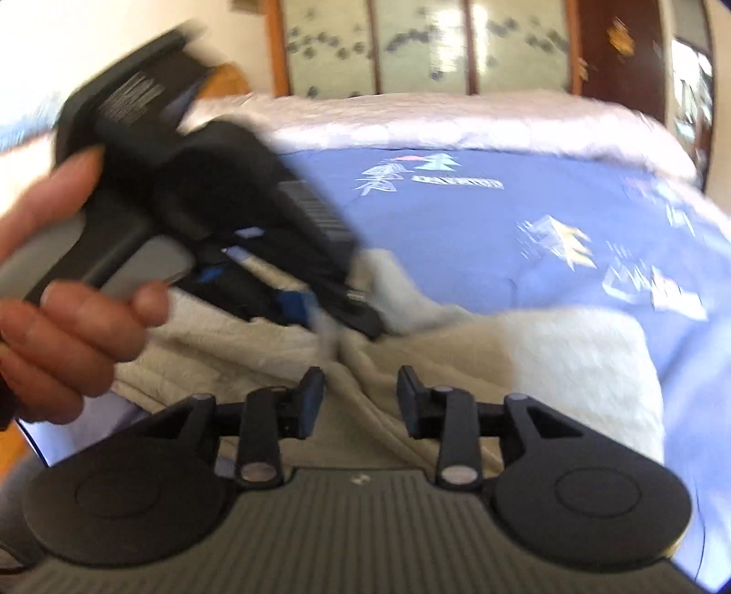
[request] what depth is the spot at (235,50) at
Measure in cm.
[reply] 157.4 centimeters
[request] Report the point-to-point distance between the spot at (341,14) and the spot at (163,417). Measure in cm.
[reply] 243.2 centimeters
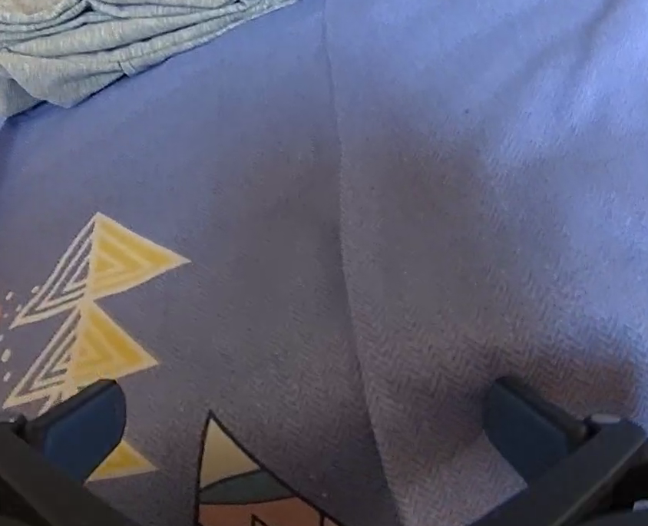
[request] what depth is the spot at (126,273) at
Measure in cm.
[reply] 21.3 centimeters
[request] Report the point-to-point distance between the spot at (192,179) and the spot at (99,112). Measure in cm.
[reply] 11.6 centimeters
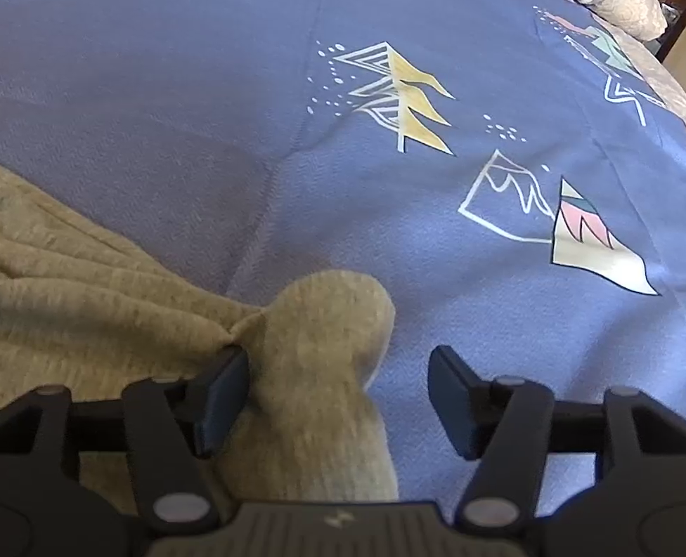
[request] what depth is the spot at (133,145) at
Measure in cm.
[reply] 22.0 centimeters
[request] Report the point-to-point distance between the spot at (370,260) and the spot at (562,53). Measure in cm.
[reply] 44.8 centimeters
